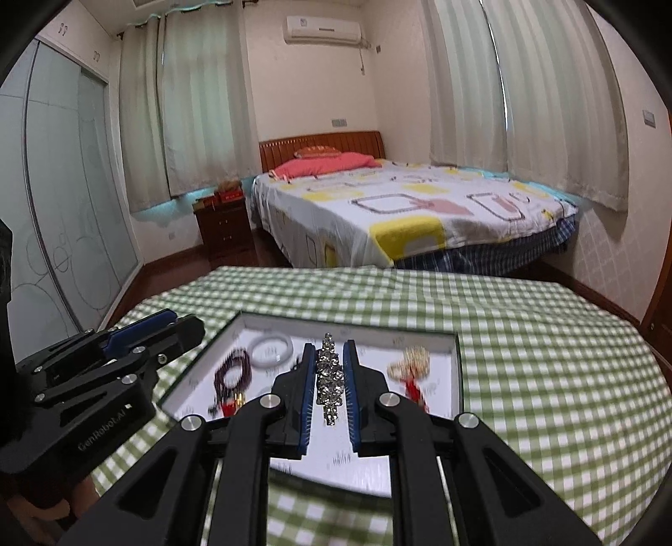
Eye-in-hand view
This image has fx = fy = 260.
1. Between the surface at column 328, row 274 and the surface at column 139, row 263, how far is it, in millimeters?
About 2428 mm.
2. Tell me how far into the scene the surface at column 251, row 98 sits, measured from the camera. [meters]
About 1.792 m.
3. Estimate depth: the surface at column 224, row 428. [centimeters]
About 6.8 cm.
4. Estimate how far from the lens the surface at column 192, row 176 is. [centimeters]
About 193.9 cm.
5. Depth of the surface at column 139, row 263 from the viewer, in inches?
About 81.1 in.
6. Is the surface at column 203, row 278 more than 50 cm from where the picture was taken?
Yep.
